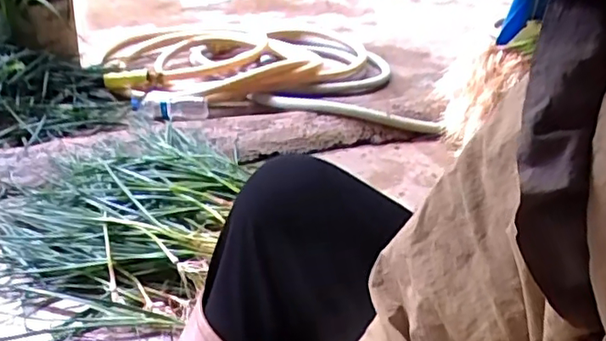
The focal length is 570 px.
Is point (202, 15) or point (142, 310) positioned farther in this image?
point (202, 15)

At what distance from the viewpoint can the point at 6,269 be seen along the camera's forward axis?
40.30 inches

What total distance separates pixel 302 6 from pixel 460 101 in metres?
0.903

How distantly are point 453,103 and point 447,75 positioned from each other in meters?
0.082

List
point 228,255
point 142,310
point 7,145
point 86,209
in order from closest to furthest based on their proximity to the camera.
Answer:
point 228,255, point 142,310, point 86,209, point 7,145

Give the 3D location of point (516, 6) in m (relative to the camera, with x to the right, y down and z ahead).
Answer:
(0.564, -0.434, 1.504)

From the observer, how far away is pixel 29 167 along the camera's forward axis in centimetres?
125.3

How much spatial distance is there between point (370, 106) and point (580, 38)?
1.418 m

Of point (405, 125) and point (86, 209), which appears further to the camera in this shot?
point (405, 125)

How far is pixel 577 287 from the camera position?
0.657ft

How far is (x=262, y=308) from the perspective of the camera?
549 millimetres

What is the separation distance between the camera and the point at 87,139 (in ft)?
4.408

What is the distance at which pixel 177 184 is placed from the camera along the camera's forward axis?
1.095m

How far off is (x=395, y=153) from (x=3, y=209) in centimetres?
91.9

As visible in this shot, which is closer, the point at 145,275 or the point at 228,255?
the point at 228,255

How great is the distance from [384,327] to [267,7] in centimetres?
210.9

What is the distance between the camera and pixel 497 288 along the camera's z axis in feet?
0.951

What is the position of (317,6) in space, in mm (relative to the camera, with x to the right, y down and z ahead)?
(57, -627, 2170)

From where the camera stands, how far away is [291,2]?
2222 mm

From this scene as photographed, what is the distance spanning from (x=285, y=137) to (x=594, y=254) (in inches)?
50.92

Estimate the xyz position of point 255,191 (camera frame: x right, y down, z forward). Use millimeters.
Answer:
(-43, 19, 515)

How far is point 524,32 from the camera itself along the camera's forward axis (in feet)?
4.680

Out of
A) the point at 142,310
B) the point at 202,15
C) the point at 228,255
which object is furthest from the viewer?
the point at 202,15
